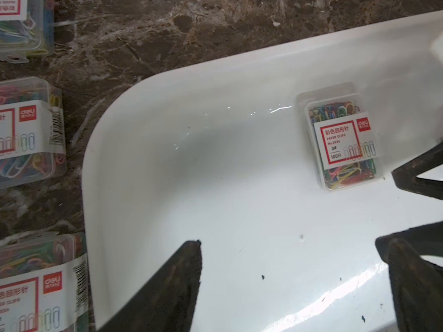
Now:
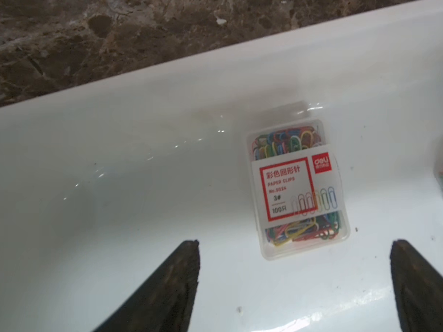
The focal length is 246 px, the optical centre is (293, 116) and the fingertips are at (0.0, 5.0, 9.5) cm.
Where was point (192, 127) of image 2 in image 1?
[262, 100]
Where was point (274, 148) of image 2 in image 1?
[327, 115]
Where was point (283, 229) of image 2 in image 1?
[336, 173]
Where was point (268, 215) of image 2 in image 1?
[328, 159]
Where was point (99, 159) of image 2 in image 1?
[191, 124]
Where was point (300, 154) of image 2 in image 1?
[348, 118]
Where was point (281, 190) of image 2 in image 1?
[336, 143]
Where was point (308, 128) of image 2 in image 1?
[349, 102]
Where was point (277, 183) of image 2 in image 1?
[333, 138]
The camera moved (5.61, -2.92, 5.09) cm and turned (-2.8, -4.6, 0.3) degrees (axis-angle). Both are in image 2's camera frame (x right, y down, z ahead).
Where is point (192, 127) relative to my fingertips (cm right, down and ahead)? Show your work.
Same point in image 1: (262, 100)
Lens distortion: small
With the camera's turn undone = (262, 100) rotated by (2.8, 4.6, -0.3) degrees = (282, 88)
Parallax in x = 282 - 192 = 90 px
Pixels from centre = 282 - 293 = -11 px
Depth = (focal length × move right - pixels from centre × move ahead) / parallax = (246 × 5.61 - (-11) × 5.09) / 90 = (1380.06 - (-55.99)) / 90 = 1436.05 / 90 = 16.0 cm
Right of the camera = (x - centre x) × depth / focal length = (192 - 293) × 16.0 / 246 = -6.6 cm
Down from the camera = (y - centre y) × depth / focal length = (127 - 116) × 16.0 / 246 = 0.7 cm
From the fingertips = (right, down, depth) - fingertips = (-6.6, 0.7, 16.0) - (0.0, 5.0, 9.5) = (-6.6, -4.3, 6.5) cm
Between the fingers? no
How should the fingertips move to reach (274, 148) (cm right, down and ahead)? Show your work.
Same point in image 1: (327, 115)
Lens distortion: small
With the camera's turn undone = (327, 115) rotated by (2.8, 4.6, -0.3) degrees = (347, 103)
Parallax in x = 347 - 274 = 73 px
Pixels from centre = 347 - 293 = 54 px
Depth = (focal length × move right - pixels from centre × move ahead) / parallax = (246 × 5.61 - 54 × 5.09) / 73 = (1380.06 - 274.86) / 73 = 1105.2 / 73 = 15.1 cm
Right of the camera = (x - centre x) × depth / focal length = (274 - 293) × 15.1 / 246 = -1.2 cm
Down from the camera = (y - centre y) × depth / focal length = (148 - 116) × 15.1 / 246 = 2.0 cm
From the fingertips = (right, down, depth) - fingertips = (-1.2, 2.0, 15.1) - (0.0, 5.0, 9.5) = (-1.2, -3.0, 5.6) cm
Between the fingers? no
